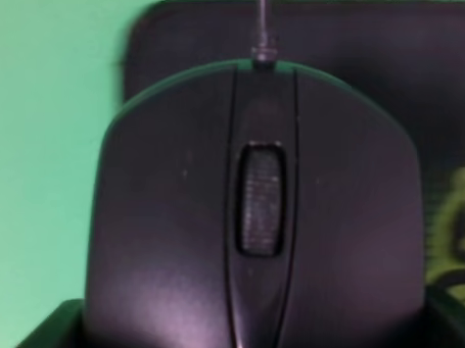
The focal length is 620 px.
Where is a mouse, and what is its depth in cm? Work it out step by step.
Pixel: (257, 235)
Edges: (90, 242), (423, 246)
Apparent size = √((423 - 90)² + (246 - 242)²) = 333 px
Real size ≈ 5.6 cm
Distance from the camera = focal length · real size / apparent size = 620 · 5.6 / 333 = 10.4 cm
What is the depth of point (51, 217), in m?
0.206
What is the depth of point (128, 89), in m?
0.205
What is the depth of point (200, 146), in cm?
10.5
